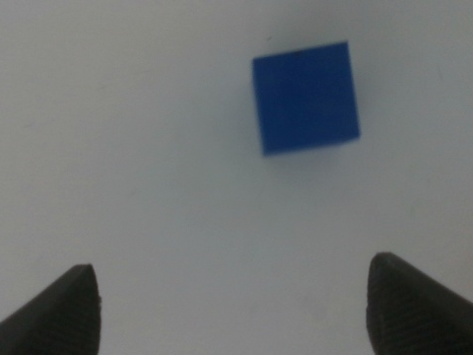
How far left or right should I steer the arm to line up with the blue cube, in mm? Answer in a sentence.
Answer:
My estimate is 38 millimeters right.
Would the blue cube remain out ahead of the end effector after it moves 200 millimeters forward?
Answer:
Nope.
